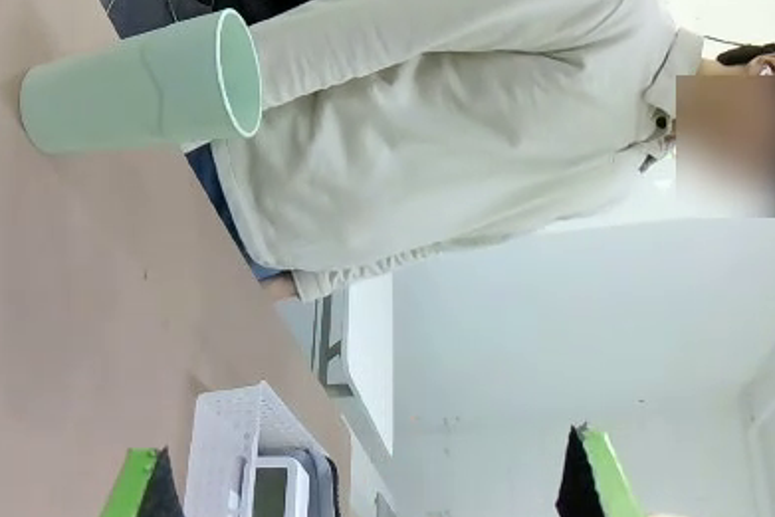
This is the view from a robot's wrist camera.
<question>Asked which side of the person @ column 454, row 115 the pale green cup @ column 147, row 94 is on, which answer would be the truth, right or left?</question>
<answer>left</answer>
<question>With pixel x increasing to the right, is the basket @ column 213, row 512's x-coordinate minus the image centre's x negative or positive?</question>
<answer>negative</answer>
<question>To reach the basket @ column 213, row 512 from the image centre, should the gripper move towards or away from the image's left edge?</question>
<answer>towards</answer>
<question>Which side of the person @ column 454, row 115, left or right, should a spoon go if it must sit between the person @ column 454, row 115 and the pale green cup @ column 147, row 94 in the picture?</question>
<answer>left</answer>
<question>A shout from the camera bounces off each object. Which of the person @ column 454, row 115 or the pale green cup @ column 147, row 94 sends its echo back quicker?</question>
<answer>the pale green cup</answer>
